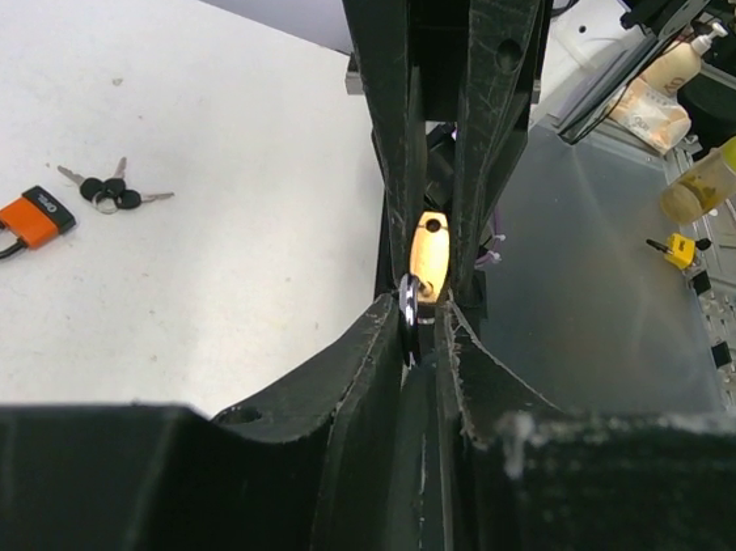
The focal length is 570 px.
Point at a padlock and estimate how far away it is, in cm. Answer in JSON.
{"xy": [33, 217], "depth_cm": 48.7}
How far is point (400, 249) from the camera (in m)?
0.190
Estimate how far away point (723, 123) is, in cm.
158.8
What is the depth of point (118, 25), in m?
0.658
